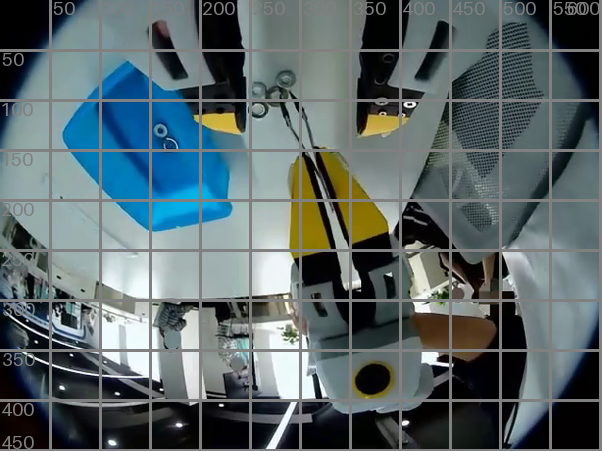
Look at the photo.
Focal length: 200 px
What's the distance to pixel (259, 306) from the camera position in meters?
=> 2.62
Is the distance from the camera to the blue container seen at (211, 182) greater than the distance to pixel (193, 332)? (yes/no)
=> no
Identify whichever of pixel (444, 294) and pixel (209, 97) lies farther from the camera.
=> pixel (444, 294)
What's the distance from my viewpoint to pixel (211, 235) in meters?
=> 0.32
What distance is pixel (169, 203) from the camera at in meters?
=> 0.20
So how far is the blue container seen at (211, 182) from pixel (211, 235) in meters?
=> 0.19
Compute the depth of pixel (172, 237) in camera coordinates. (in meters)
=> 0.30
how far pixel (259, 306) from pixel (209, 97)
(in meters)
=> 2.91
